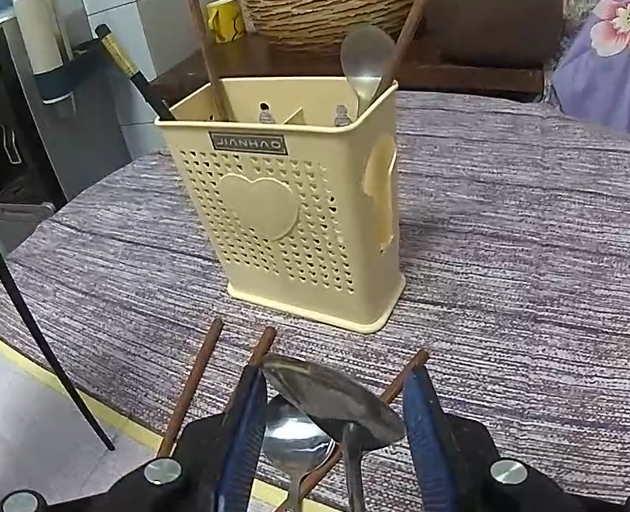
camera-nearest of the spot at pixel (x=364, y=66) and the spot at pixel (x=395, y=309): The spot at pixel (x=364, y=66).
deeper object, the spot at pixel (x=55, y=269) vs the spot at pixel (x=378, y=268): The spot at pixel (x=55, y=269).
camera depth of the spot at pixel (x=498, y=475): 71 millimetres.
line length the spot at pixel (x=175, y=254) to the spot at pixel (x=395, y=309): 214 millimetres.
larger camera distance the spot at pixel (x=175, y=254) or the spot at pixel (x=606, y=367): The spot at pixel (x=175, y=254).
